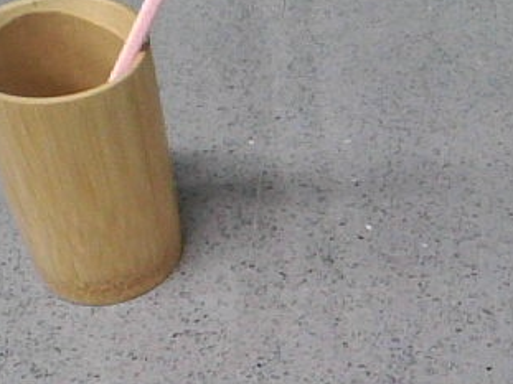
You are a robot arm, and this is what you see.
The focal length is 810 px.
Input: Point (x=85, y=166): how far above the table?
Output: 9.6 cm
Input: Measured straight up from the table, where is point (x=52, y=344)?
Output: 0.0 cm
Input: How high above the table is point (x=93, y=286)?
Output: 1.7 cm
